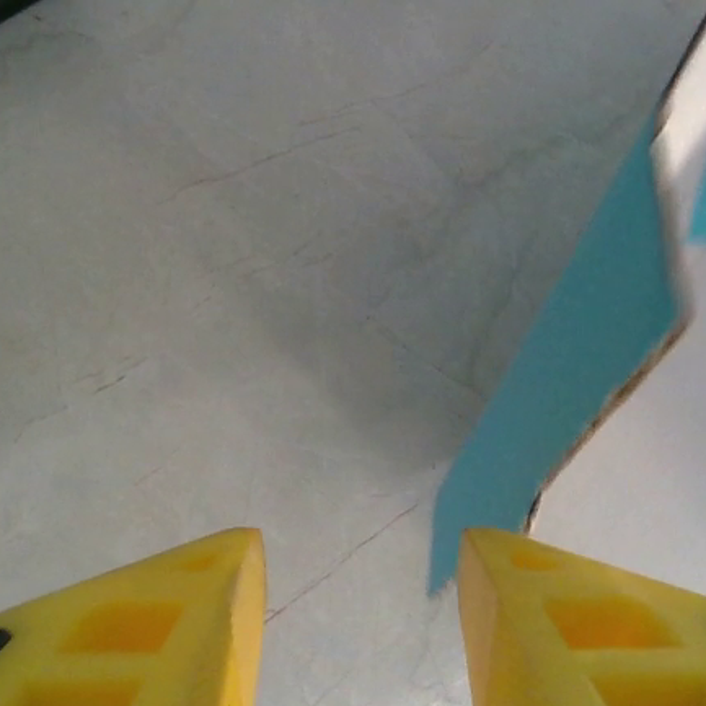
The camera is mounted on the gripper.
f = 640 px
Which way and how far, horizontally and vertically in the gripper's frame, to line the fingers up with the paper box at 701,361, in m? Shift 0.137 metres to the right and 0.053 metres down.
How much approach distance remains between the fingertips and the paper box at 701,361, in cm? Around 15.2 centimetres forward.
